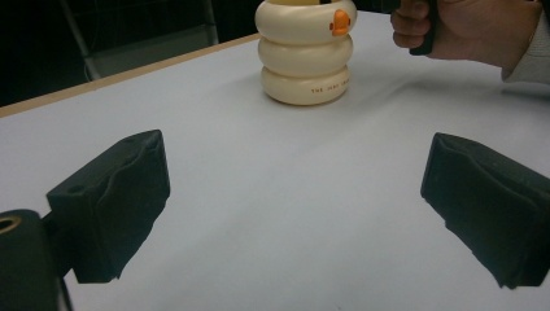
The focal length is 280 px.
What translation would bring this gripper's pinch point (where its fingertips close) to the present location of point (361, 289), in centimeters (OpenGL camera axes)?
(3.5, -6.4, -3.3)

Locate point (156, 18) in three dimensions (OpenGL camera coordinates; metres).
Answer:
(-0.718, 0.834, -1.707)

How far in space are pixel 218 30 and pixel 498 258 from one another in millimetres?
2039

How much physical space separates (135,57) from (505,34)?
1.781 meters

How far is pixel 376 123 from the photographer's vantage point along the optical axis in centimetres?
27.4

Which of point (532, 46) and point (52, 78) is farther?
point (52, 78)

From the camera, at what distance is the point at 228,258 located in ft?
0.539

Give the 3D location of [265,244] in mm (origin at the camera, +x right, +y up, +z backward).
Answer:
(-5, -55, -171)

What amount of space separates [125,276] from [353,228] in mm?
138

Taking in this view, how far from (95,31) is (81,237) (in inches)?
72.98

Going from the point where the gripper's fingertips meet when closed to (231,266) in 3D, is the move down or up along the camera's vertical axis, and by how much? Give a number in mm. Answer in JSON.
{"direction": "down", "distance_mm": 57}

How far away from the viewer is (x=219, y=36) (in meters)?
1.893

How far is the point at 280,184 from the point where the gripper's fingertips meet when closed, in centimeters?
10.1

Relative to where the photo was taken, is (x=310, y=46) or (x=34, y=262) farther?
(x=310, y=46)

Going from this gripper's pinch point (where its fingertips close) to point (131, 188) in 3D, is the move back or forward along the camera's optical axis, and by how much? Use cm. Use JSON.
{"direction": "back", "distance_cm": 3.9}

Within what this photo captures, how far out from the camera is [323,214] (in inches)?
7.37

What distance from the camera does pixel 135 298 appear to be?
14.8cm

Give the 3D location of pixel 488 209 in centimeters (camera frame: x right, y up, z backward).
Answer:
(5.4, -1.4, -7.0)

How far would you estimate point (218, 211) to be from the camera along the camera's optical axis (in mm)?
194

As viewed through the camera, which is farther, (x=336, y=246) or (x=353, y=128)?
(x=353, y=128)

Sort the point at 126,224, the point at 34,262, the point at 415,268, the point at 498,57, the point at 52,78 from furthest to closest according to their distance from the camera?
the point at 52,78 > the point at 498,57 > the point at 415,268 > the point at 126,224 > the point at 34,262

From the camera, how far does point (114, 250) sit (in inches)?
2.64

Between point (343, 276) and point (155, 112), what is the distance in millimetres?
266

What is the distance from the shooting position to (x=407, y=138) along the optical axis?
25.3cm

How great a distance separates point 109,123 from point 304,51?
0.220m

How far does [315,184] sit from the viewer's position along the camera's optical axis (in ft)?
0.690

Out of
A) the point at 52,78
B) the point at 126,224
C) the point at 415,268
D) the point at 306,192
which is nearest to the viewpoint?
the point at 126,224
